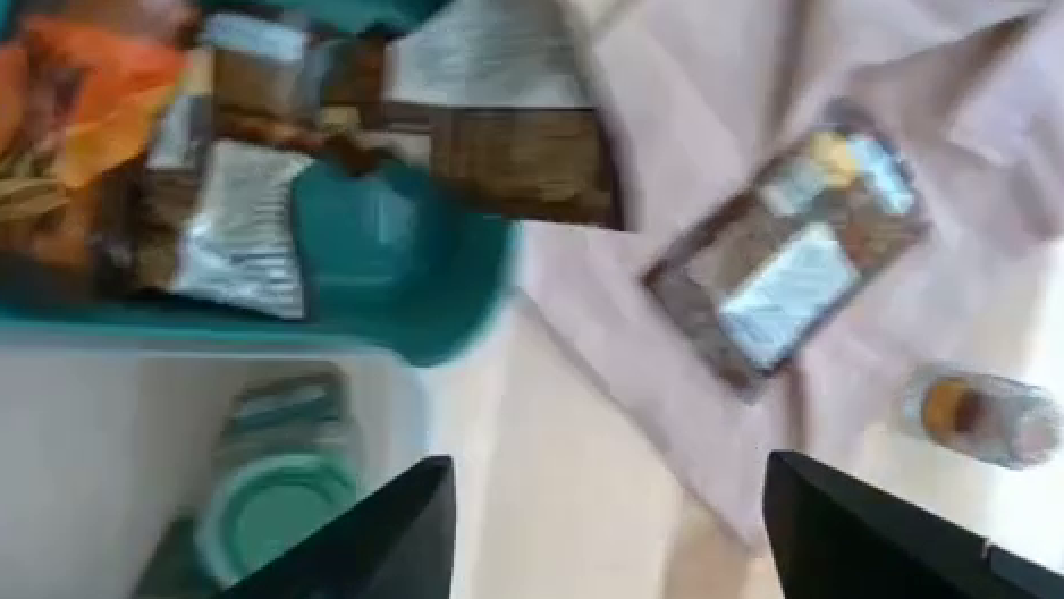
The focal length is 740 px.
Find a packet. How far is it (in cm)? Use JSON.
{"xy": [761, 273], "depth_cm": 32.7}
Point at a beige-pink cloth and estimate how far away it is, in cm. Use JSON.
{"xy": [958, 41], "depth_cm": 32.8}
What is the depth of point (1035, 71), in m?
0.338
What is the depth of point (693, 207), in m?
0.322
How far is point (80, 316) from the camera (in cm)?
22.1
